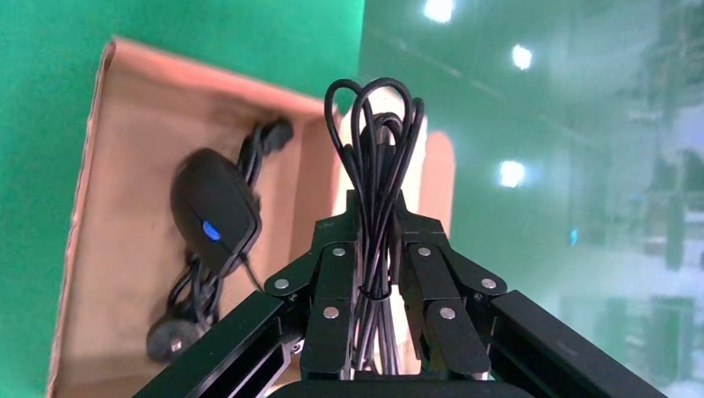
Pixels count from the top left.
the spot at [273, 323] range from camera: 93 mm.
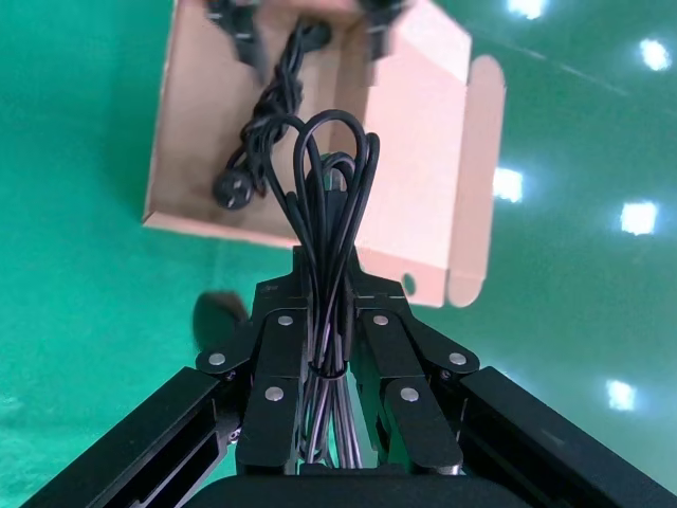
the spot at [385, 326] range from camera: 114 mm.
